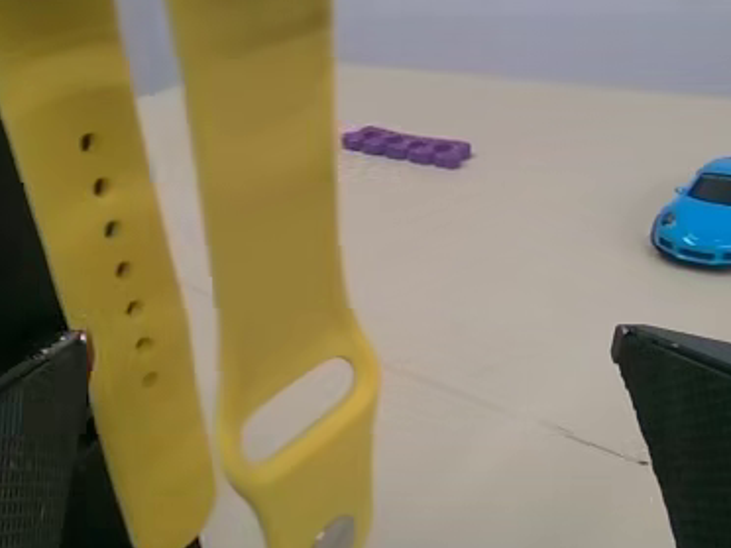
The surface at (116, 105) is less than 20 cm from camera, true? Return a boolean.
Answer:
true
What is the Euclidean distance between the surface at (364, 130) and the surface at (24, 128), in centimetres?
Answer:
about 49.3 cm
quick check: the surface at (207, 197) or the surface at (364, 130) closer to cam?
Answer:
the surface at (207, 197)
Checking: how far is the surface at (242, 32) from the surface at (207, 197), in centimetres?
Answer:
about 2.2 cm
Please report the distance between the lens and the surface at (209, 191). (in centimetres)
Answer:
about 10.3 cm
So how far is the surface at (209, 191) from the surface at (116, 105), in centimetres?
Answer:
about 1.6 cm
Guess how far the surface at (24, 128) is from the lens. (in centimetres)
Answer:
about 9.1 cm
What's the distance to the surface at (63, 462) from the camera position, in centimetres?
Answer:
about 8.5 cm
